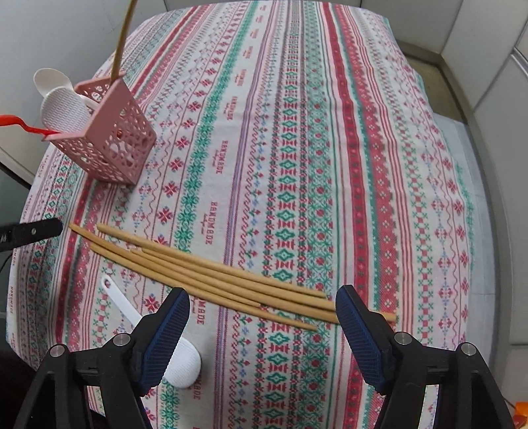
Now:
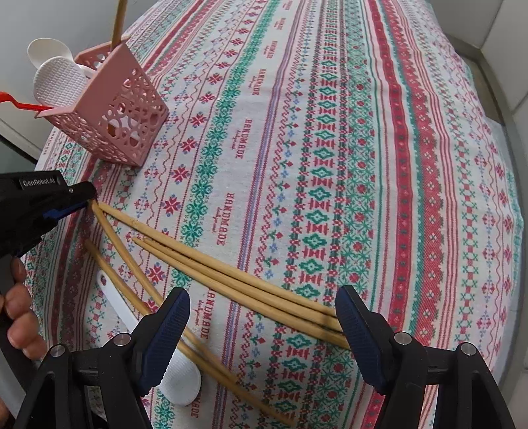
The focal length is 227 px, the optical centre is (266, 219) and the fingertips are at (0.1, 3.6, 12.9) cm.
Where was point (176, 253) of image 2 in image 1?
[169, 257]
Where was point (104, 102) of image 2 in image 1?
[107, 129]
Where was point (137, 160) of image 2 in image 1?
[132, 179]
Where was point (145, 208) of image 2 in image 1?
[141, 219]
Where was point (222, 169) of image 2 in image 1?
[205, 183]
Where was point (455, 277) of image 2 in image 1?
[410, 254]
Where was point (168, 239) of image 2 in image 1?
[162, 245]
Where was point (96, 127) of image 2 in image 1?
[101, 150]
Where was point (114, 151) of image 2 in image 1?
[113, 172]
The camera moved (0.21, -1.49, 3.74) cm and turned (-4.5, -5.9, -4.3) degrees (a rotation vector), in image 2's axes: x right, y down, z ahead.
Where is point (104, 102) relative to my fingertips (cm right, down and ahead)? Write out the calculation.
In image 1: (107, 129)
Lens distortion: too large to triangulate
Depth by eye ≈ 11.6 cm
Right of the camera ≈ -11.6 cm
Down from the camera ≈ -8.4 cm
Offset = (right, down, depth) - fingertips = (-11.6, -8.4, 11.6) - (0.1, 3.6, 12.9) = (-11.7, -12.0, -1.3) cm
Would the fingertips close on that exact spot? no
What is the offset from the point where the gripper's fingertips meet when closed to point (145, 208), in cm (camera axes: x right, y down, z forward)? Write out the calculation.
In image 1: (141, 219)
Lens distortion: large, but it mostly cancels out here
Without the rotation = (141, 219) rotated by (4.5, 5.9, 4.3) degrees = (170, 193)
Disparity in x = 170 - 145 = 25 px
Pixels from centre = 170 - 266 = -96 px
Depth = (focal length × move right - pixels from centre × move ahead) / disparity = (227 × 0.21 - (-96) × 3.74) / 25 = (47.67 - (-359.04)) / 25 = 406.71 / 25 = 16.3 cm
Right of the camera ≈ -9.7 cm
Down from the camera ≈ -0.9 cm
Offset = (right, down, depth) - fingertips = (-9.7, -0.9, 16.3) - (0.1, 3.6, 12.9) = (-9.8, -4.5, 3.4) cm
Would the fingertips close on that exact spot? no
